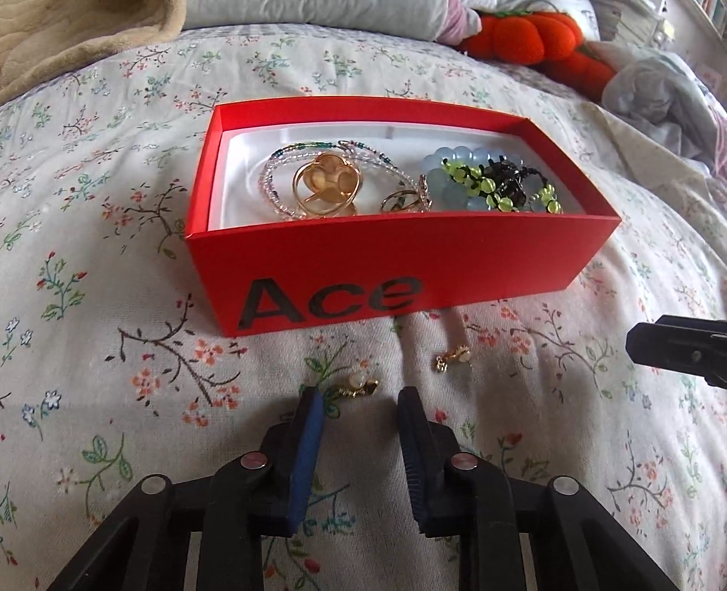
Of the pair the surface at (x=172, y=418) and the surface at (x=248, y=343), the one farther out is the surface at (x=248, y=343).
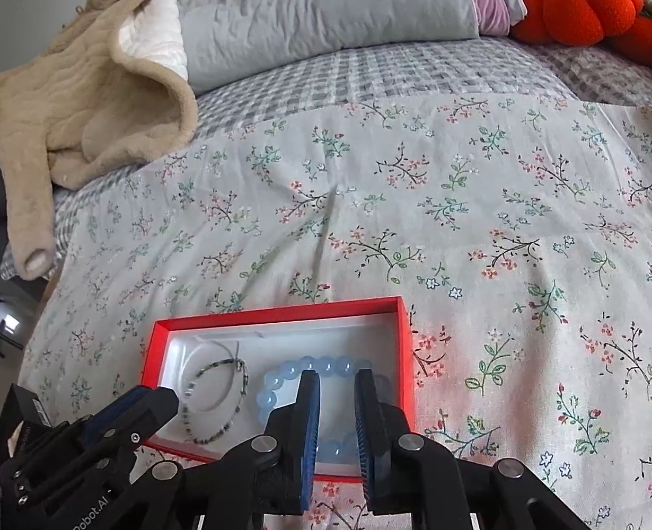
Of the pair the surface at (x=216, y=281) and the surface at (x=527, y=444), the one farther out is the surface at (x=216, y=281).
